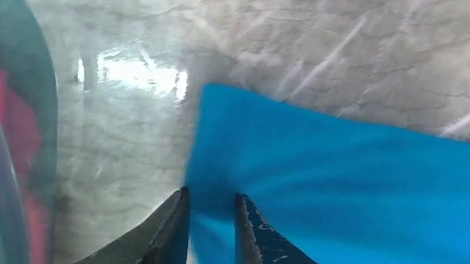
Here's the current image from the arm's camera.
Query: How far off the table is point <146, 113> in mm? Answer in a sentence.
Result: It's 0 mm up.
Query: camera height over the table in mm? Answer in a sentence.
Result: The camera is at 129 mm.
